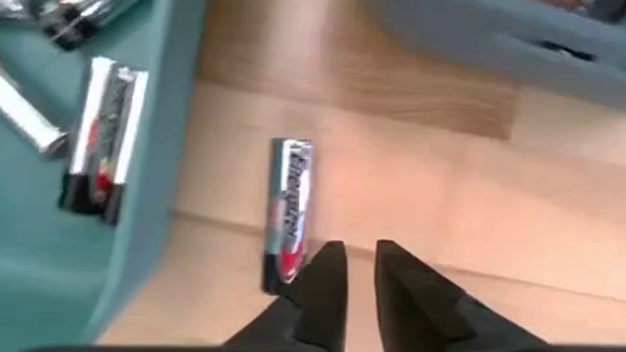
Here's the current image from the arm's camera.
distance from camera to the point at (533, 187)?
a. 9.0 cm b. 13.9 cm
b. 13.9 cm
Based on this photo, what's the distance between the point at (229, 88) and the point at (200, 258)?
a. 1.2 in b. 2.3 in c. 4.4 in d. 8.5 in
b. 2.3 in
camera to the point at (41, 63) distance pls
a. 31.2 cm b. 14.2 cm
b. 14.2 cm
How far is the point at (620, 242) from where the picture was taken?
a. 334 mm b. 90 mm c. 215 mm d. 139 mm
d. 139 mm
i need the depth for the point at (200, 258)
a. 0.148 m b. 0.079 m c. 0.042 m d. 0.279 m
a. 0.148 m
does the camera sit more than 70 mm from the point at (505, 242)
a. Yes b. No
a. Yes
